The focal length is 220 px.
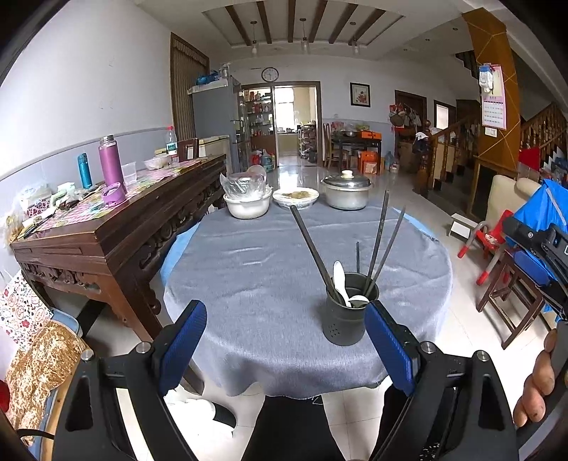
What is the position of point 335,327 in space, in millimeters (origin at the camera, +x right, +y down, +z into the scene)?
(81, 131, 316)

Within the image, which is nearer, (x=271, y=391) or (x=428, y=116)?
(x=271, y=391)

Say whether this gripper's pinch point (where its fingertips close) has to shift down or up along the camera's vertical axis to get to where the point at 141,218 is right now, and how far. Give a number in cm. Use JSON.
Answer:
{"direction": "up", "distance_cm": 10.1}

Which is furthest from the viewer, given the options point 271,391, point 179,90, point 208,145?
point 179,90

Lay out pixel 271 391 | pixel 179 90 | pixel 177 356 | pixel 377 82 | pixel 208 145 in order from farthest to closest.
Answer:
pixel 377 82 > pixel 179 90 > pixel 208 145 > pixel 271 391 > pixel 177 356

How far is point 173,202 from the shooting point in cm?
65.8

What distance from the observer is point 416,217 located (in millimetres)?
2189

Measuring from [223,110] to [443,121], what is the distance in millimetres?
5533

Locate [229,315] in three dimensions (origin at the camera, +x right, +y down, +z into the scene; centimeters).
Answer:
(-10.6, 14.2, 40.6)

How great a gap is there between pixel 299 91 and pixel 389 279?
16.807 ft

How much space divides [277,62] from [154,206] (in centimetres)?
497.7

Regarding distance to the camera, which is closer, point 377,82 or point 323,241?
point 323,241

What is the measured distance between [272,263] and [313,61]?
514.5cm

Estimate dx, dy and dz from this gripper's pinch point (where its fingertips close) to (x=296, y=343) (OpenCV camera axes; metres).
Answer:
(0.023, 0.136, 0.216)

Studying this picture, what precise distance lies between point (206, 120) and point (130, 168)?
257.1 centimetres

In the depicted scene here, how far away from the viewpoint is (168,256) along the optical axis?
59.6cm

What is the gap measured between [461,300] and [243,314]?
145.9 centimetres

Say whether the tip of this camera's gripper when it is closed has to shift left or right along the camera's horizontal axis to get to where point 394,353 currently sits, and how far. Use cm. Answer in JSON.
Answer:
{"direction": "right", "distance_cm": 4.8}

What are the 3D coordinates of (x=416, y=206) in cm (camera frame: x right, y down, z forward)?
(177.1, -49.2, 249.0)

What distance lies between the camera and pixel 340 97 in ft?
13.17

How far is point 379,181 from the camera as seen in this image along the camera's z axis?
11.735 feet

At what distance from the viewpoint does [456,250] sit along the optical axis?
5.129 ft

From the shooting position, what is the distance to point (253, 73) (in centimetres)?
376.2

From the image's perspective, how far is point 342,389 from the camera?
12.18 inches

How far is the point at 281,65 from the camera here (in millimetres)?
3649

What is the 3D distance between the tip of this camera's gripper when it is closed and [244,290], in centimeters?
35.8

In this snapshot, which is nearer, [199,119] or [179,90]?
[179,90]
